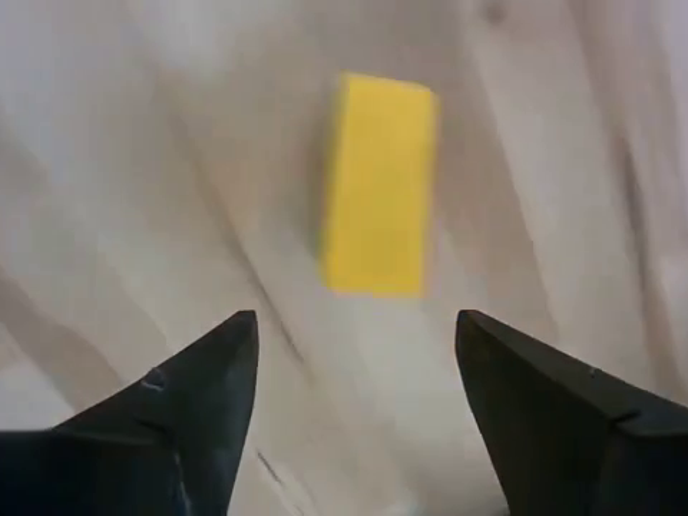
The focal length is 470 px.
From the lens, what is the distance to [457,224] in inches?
6.44

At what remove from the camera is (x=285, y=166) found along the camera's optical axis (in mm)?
146

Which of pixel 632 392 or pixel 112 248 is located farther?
pixel 112 248

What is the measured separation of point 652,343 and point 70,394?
9.04 inches

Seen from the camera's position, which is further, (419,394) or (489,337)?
(419,394)

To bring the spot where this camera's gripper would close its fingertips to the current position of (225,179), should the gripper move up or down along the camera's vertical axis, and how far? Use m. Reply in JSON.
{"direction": "up", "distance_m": 0.042}

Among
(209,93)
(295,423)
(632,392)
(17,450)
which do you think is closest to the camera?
(17,450)

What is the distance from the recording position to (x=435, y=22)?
0.138 meters

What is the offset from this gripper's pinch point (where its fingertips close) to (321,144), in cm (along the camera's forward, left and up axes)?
(3.6, 1.3, 5.3)

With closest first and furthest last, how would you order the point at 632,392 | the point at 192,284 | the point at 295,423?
the point at 632,392 < the point at 192,284 < the point at 295,423

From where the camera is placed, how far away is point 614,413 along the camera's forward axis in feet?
0.208

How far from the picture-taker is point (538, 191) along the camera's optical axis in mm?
164

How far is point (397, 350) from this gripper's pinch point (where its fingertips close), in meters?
0.073

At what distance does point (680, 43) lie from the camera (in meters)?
0.153

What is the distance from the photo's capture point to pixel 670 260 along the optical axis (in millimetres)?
184

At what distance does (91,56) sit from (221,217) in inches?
2.26

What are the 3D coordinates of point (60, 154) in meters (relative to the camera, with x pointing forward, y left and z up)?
(0.133, 0.083, 0.031)

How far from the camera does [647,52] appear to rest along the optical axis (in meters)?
0.152

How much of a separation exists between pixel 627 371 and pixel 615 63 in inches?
4.96

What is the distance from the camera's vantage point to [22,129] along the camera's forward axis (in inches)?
5.07

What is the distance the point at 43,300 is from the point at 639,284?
217 millimetres

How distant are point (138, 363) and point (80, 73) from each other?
9.6 centimetres

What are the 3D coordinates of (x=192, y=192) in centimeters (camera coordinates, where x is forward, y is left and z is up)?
(14.4, 4.7, 2.0)

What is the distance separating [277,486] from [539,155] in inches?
6.46

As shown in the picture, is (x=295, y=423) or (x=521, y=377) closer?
(x=521, y=377)

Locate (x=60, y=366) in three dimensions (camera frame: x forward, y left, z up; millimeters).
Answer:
(158, 99, -38)

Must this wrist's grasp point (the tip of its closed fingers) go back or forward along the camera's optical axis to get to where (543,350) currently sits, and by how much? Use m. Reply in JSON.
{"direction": "back", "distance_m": 0.024}
